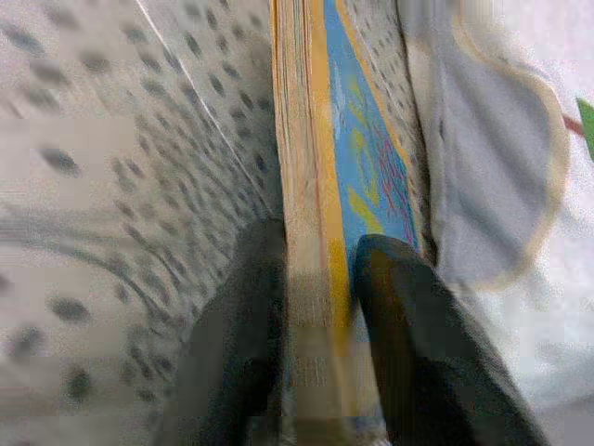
<question>distance camera pixel (489, 129)</question>
<answer>Around 26.7 cm</answer>
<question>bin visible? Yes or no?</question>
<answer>No</answer>
<question>Find a book. Give the pixel, then the depth in centimeters.</question>
<answer>(311, 232), 8.8 cm</answer>
<question>Where along the depth axis is pixel (264, 259), counting from the camera?</question>
<answer>Around 8.0 cm</answer>
